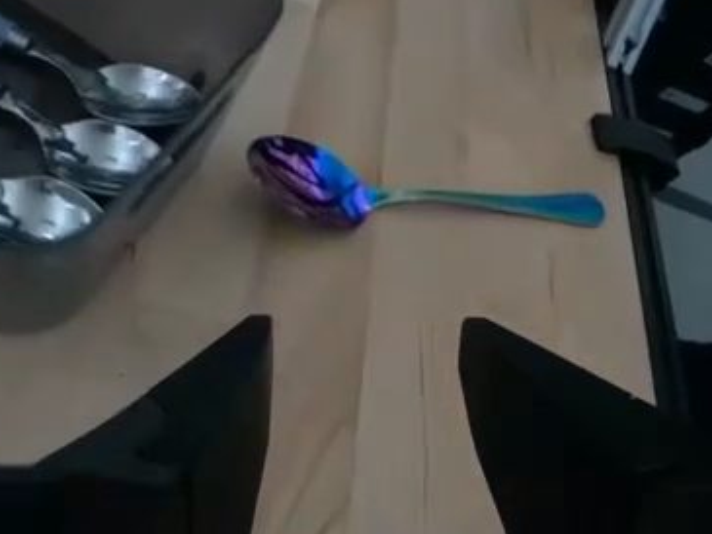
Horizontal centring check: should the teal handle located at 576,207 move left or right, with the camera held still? left
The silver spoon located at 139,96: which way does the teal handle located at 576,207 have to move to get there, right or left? left
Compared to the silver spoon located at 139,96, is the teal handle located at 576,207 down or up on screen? down
